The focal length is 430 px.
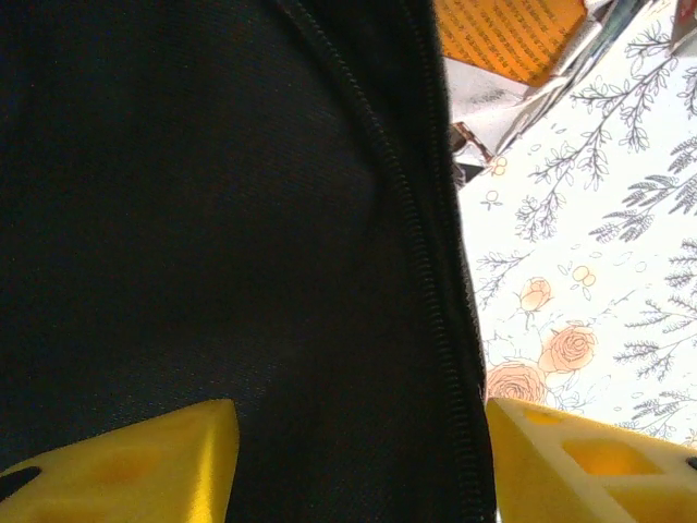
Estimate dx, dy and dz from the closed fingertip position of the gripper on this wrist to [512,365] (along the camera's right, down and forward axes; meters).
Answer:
(0.085, 0.022, 0.136)

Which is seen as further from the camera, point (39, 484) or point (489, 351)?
point (489, 351)

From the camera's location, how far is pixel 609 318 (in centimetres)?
22.6

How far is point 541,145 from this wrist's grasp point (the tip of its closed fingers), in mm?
170

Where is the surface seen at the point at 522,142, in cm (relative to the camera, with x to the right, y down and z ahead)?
(8.2, -5.8, 20.4)

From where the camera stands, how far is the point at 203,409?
0.084 m

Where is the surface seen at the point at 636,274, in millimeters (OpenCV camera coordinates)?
(149, 6, 221)

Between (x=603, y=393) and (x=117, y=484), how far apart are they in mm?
250

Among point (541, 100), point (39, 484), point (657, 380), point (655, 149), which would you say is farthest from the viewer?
point (657, 380)

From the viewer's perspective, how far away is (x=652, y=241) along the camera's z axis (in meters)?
0.217

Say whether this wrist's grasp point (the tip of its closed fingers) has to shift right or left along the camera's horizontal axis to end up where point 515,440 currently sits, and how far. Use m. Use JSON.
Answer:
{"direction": "right", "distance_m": 0.028}

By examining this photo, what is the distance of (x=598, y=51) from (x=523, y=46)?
32mm

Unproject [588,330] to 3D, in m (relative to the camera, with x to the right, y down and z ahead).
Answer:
(0.128, 0.037, 0.227)

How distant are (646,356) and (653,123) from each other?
4.87 inches

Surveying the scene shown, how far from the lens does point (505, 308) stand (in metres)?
0.223

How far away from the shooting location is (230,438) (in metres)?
0.091

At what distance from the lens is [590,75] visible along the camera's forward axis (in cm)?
19.9

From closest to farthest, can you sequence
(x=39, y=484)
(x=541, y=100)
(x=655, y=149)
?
(x=39, y=484) → (x=541, y=100) → (x=655, y=149)

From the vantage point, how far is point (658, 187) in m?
0.211

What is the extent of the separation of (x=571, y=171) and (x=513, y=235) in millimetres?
42

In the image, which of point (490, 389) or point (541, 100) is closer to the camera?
point (541, 100)

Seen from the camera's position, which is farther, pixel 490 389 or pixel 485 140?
pixel 490 389

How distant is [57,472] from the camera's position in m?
0.064

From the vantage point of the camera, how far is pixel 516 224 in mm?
213

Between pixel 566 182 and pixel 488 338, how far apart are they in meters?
0.089

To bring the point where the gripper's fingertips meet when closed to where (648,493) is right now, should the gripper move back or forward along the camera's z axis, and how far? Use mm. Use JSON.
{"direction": "back", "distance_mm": 36}

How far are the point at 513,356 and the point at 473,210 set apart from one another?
3.28 inches
